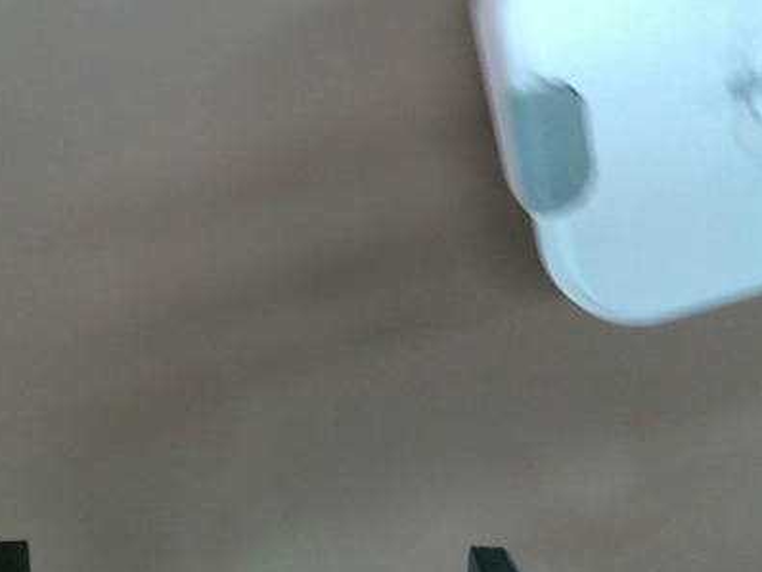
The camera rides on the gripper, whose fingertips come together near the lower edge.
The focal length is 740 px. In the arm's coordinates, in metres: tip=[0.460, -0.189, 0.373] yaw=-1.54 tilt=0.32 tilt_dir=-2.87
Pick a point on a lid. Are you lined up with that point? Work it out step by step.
Lid: at (690, 6)
Where the gripper would land: (238, 163)
Error right in the picture ≈ 0.220 m
Error up in the picture ≈ 0.102 m
Picture right, in the arm's axes = (cos(yaw), sin(yaw)) = (cos(-1.54), sin(-1.54)) = (0.031, -1.000)
Picture up, in the arm's axes = (-sin(yaw), cos(yaw)) = (1.000, 0.031)
Move = error right × picture right + error up × picture up = 0.220 × (0.031, -1.000) + 0.102 × (1.000, 0.031) = (0.109, -0.217) m
Goal = tip + move = (0.460, -0.189) + (0.109, -0.217) = (0.569, -0.406) m
Length of the move = √(0.109² + (-0.217)²) = 0.243 m
Lined up (within 0.02 m)? 0.243 ≥ 0.02, so no
